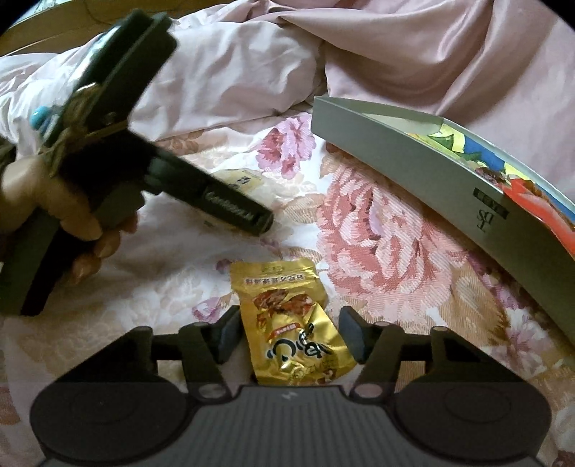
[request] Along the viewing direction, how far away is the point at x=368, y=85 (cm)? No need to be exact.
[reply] It's about 35 centimeters away.
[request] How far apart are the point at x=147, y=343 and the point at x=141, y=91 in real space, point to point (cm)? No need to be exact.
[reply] I get 12 centimeters.
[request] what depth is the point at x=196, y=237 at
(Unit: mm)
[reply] Estimated at 205 millimeters.
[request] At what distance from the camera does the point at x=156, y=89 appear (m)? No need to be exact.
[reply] I'd estimate 0.26 meters.
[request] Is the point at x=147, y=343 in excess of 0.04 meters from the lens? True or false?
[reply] True.
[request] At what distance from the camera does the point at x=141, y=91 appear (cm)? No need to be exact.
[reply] I'd say 10 centimeters.
